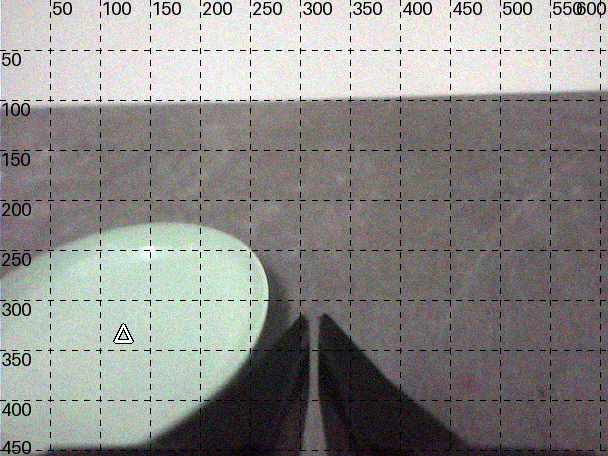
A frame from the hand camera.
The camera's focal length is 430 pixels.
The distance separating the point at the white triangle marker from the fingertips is 0.218 metres.
